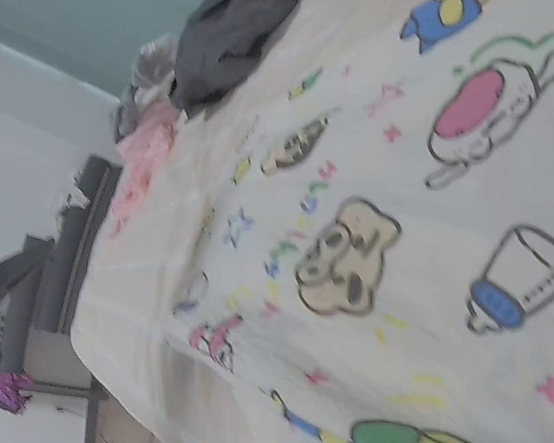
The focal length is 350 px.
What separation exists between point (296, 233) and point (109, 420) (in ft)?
8.364

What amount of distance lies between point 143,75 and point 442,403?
791 millimetres

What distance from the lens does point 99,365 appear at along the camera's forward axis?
0.624 meters

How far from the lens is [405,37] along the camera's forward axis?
153 mm

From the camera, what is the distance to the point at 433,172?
11.6 cm

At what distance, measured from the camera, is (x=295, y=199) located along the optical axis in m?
0.170

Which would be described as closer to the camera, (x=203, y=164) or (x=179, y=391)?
(x=179, y=391)

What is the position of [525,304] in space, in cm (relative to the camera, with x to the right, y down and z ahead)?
(6.5, 2.0, 7.6)

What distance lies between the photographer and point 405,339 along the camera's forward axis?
0.100m

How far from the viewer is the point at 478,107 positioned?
10.5 cm

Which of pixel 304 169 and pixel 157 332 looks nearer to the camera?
pixel 304 169

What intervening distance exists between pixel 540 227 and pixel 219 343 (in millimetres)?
138

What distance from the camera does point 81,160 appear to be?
8.155ft

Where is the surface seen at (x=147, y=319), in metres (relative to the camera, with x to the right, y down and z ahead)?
(-0.157, 0.108, 0.415)

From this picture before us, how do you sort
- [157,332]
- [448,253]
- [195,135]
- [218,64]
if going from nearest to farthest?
1. [448,253]
2. [157,332]
3. [218,64]
4. [195,135]

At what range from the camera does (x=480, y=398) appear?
7.5 centimetres

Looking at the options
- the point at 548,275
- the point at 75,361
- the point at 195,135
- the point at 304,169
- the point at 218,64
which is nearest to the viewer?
the point at 548,275

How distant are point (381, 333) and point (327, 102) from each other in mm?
131

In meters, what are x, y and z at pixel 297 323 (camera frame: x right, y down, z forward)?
(0.007, 0.039, 0.135)

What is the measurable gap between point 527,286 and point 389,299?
0.045 metres

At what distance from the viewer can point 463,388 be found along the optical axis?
3.14 inches

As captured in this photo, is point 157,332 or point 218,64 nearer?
point 157,332

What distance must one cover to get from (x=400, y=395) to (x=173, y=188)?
0.486 m
